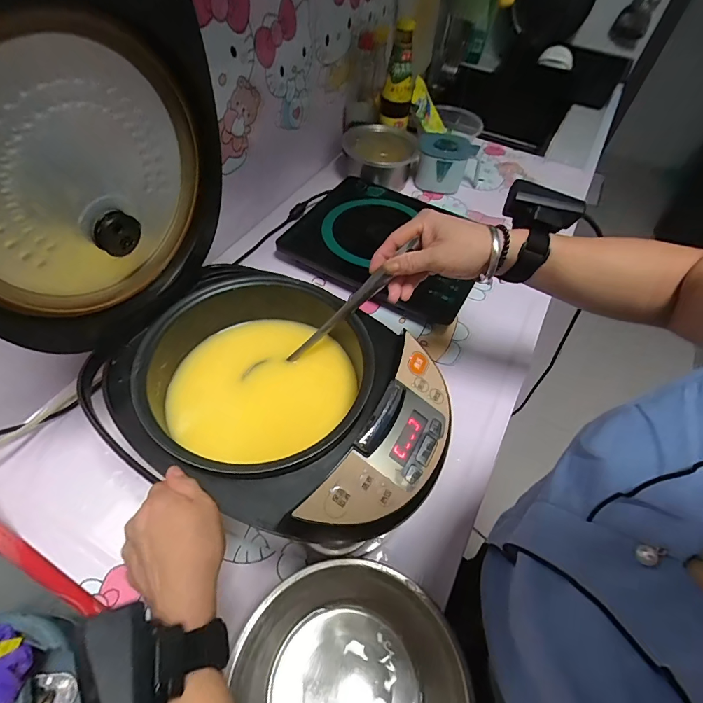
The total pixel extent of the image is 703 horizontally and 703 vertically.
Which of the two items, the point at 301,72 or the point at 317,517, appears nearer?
the point at 317,517

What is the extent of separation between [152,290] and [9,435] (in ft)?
0.869

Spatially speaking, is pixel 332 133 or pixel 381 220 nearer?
pixel 381 220

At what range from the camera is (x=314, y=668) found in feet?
1.295

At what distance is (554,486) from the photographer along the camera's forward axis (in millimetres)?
268

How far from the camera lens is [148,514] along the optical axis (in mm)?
294

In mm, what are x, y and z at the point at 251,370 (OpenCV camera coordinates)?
(-120, 23, 470)

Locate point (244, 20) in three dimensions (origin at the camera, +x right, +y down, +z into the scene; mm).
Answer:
(-151, -469, 559)

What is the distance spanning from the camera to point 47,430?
0.510m

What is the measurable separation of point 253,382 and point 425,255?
0.242m

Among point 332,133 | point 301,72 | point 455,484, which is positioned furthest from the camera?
point 332,133

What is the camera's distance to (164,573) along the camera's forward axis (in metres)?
0.263

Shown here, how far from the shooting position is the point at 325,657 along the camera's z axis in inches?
15.79

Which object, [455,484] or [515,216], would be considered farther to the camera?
[455,484]

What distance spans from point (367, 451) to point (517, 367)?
0.384 m

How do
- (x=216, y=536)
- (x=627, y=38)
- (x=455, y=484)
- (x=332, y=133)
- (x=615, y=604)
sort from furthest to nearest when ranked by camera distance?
1. (x=627, y=38)
2. (x=332, y=133)
3. (x=455, y=484)
4. (x=216, y=536)
5. (x=615, y=604)

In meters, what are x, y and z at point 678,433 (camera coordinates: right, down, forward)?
(0.189, 0.047, 0.228)

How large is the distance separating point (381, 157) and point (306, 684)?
87.1 cm

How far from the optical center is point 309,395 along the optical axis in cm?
46.9

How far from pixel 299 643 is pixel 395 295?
37.2 centimetres

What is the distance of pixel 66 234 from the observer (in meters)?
0.344

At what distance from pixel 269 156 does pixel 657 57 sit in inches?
61.30

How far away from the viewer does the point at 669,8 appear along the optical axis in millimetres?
1306
